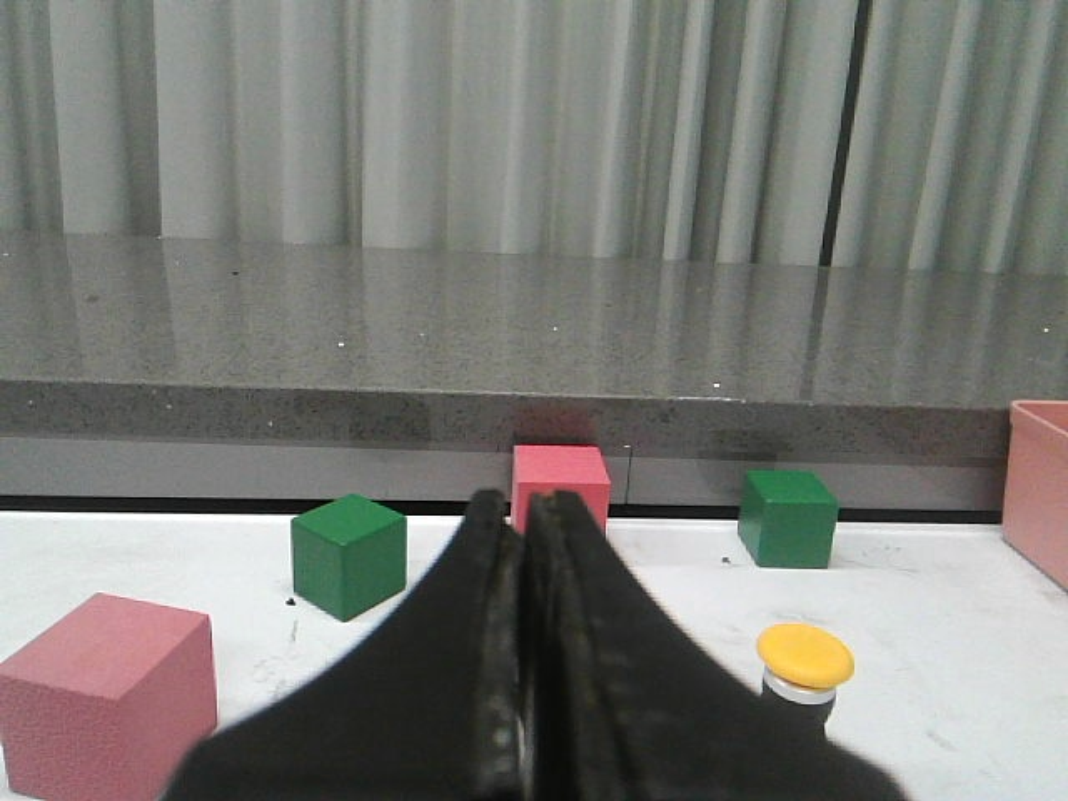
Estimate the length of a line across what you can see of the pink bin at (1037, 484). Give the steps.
Real size ≈ 11.3 cm
Edges: (1035, 401), (1035, 564)
Apparent size = 564 − 401 = 163 px
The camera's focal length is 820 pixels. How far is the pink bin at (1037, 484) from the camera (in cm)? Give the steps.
Distance from the camera = focal length × real size / apparent size = 820 × 11.3 / 163 = 56.8 cm
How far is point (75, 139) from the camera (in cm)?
108.7
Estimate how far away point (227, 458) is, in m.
0.576
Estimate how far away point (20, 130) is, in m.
1.093
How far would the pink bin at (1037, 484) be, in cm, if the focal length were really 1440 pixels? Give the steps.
Distance from the camera = focal length × real size / apparent size = 1440 × 11.3 / 163 = 99.8 cm
